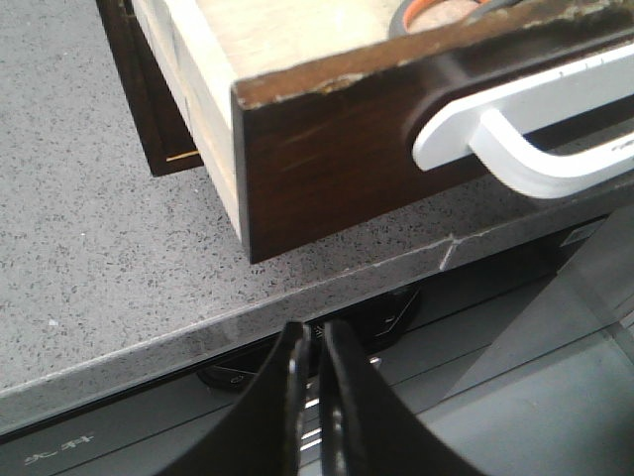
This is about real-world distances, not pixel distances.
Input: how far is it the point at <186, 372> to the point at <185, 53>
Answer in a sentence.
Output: Between the point at <186, 372> and the point at <185, 53>, the distance is 9 inches.
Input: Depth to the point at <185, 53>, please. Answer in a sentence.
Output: Seen from the camera, the point at <185, 53> lies at a depth of 6 inches.
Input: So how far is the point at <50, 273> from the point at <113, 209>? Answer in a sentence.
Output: The 3D distance between the point at <50, 273> and the point at <113, 209> comes to 2 inches.
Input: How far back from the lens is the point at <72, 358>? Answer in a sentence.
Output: The point at <72, 358> lies at roughly 10 inches from the camera.
